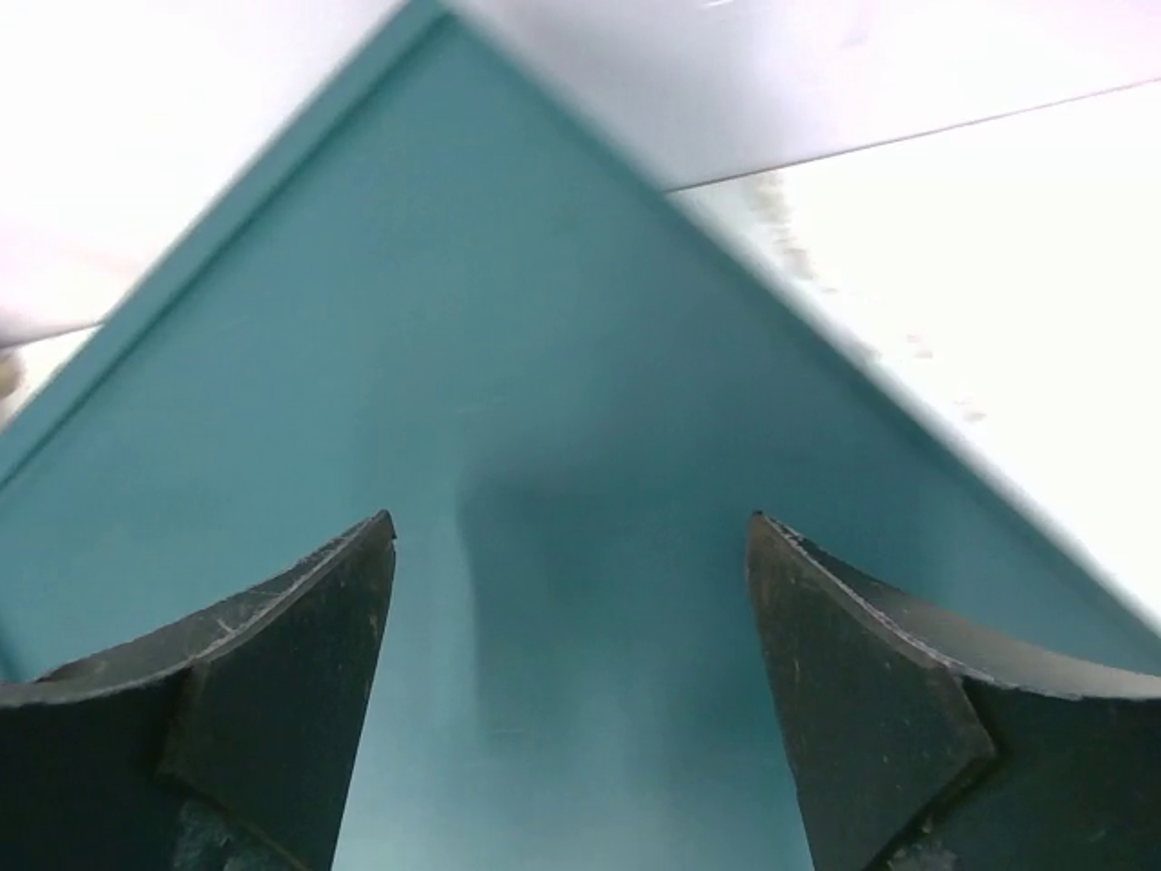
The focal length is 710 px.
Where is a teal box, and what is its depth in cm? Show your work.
Pixel: (441, 318)
Edges: (347, 813), (793, 316)
Span in the image = sqrt((793 - 347)**2 + (813 - 316)**2) = 668 px
Physical span ~ 16.1 cm
Depth = focal length * physical span / span in the image = 710 * 16.1 / 668 = 17.1 cm
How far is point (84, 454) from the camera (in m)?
0.209
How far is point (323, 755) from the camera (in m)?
0.109
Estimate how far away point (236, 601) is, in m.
0.099
